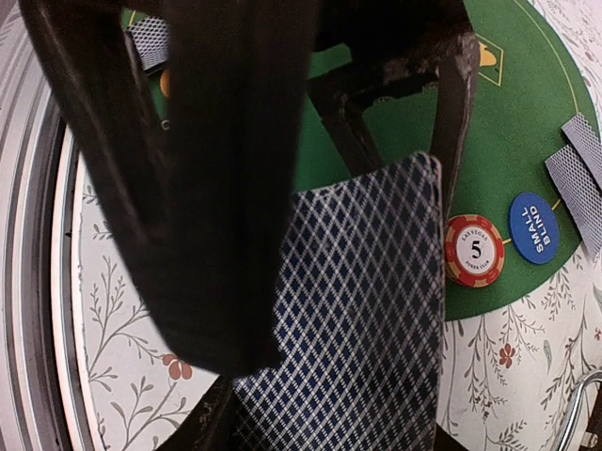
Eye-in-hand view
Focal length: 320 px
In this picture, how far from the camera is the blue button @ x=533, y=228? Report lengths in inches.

Approximately 7 inches.

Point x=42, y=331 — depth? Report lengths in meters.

Its depth is about 0.15 meters.

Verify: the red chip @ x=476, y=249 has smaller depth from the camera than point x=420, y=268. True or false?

false

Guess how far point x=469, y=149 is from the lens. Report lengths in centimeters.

It's 19 centimeters away.

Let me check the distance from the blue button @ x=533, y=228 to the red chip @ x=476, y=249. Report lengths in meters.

It's about 0.06 meters.

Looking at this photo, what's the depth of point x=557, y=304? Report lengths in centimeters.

It's about 16 centimeters away.

